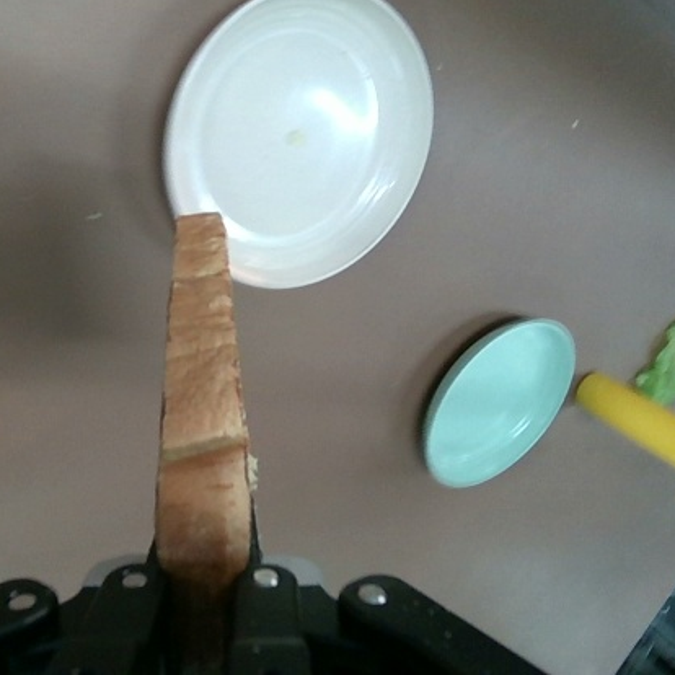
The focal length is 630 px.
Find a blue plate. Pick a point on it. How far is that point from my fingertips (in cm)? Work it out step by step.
Where the fingertips would meet: at (210, 529), depth ~ 16.4 cm
Blue plate: at (499, 397), depth ~ 67.6 cm
Forward = object depth - fingertip depth = 67.6 - 16.4 = 51.2 cm
Right of the fingertips ~ 27.8 cm
Down from the fingertips ~ 5.2 cm
Straight-line distance = sqrt(forward**2 + right**2 + down**2) = sqrt(51.2**2 + 27.8**2 + 5.2**2) = 58.5 cm
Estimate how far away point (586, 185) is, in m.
0.607
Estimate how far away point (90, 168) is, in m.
0.378
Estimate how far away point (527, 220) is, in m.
0.588
